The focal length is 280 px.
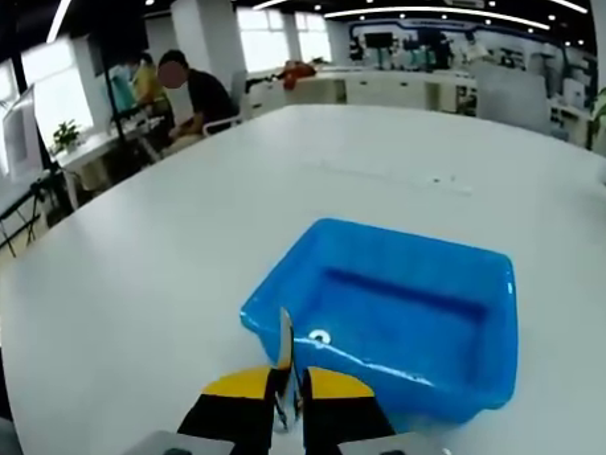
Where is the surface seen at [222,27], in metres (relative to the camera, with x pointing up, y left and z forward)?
(2.976, 1.131, 3.229)

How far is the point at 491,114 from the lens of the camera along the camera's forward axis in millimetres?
1115

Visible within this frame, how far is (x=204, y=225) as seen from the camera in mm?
366

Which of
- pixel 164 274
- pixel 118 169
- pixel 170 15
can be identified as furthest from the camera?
pixel 170 15

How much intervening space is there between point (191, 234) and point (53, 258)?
0.300 m

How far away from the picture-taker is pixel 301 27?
5.022m

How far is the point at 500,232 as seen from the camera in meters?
0.275

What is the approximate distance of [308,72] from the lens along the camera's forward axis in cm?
285.8

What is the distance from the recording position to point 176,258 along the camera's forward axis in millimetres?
309

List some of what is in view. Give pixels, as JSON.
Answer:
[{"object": "small ring", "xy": [320, 337]}]

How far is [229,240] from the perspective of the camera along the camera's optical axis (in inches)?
12.90

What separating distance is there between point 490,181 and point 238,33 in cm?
450.1

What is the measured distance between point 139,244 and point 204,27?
4026mm

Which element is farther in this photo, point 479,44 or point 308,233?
point 479,44

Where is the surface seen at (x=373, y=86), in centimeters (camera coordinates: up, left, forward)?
(132.1, -67.9, 233.6)

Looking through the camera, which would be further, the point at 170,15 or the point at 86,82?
the point at 170,15

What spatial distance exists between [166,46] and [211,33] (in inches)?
42.88

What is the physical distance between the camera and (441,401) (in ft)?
0.390
